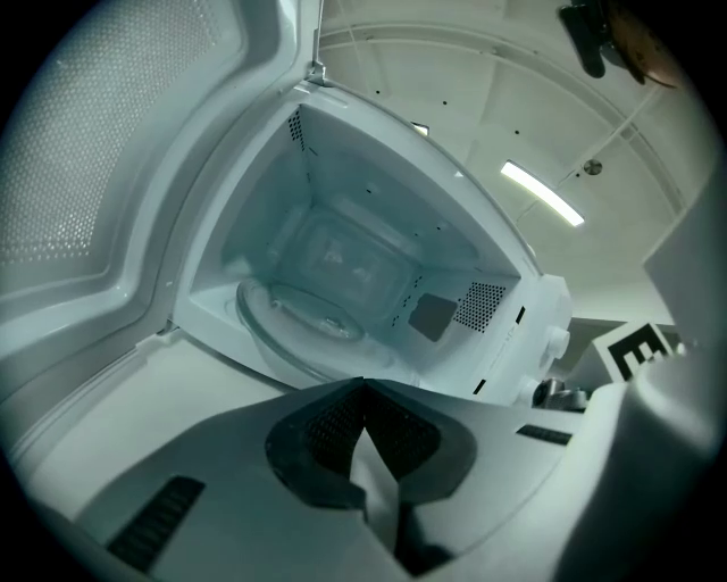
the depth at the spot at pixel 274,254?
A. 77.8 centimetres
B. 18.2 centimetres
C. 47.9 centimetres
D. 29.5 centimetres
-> D. 29.5 centimetres
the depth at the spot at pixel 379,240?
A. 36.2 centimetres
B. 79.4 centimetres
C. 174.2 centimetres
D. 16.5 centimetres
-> A. 36.2 centimetres
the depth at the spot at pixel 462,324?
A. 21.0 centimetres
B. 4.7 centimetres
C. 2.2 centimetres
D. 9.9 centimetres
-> A. 21.0 centimetres
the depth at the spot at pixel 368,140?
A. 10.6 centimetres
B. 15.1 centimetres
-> A. 10.6 centimetres
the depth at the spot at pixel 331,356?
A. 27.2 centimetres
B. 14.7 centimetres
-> B. 14.7 centimetres
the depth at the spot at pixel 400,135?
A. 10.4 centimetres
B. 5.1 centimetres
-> A. 10.4 centimetres
